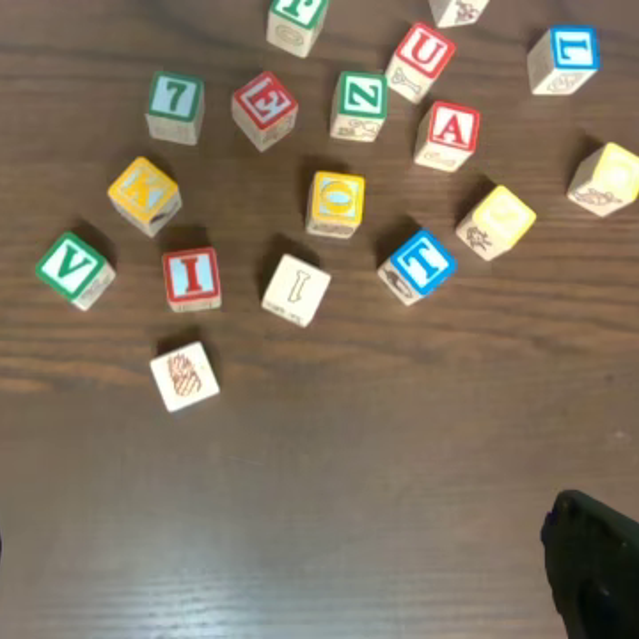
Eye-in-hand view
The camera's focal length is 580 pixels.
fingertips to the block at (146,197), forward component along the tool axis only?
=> around 26.0 cm
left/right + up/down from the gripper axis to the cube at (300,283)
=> 1.9 cm to the right, 5.5 cm down
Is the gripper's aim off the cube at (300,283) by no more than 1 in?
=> no
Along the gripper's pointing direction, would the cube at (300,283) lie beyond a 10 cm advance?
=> yes
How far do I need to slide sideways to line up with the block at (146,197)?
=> 7.0 cm to the left
